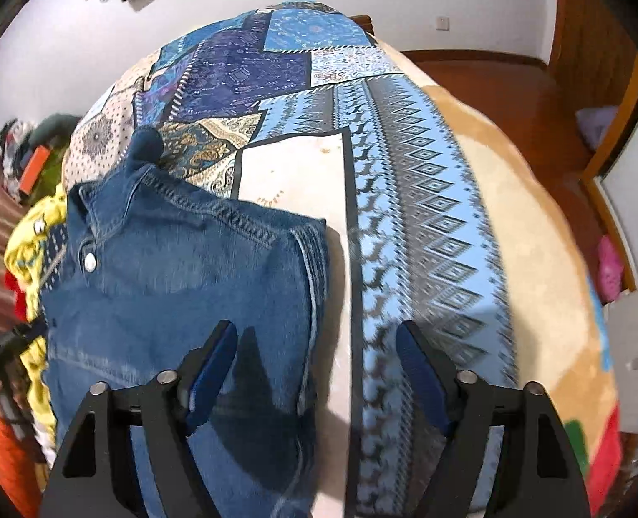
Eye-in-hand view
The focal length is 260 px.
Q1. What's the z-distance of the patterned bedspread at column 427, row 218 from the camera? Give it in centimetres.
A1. 13.7 cm.

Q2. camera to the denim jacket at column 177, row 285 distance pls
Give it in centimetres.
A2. 16.5 cm.

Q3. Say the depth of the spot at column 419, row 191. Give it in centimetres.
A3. 14.5 cm.

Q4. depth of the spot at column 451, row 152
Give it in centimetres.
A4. 15.1 cm.

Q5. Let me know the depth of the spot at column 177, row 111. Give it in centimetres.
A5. 29.2 cm.

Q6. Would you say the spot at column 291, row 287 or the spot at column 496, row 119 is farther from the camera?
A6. The spot at column 496, row 119.

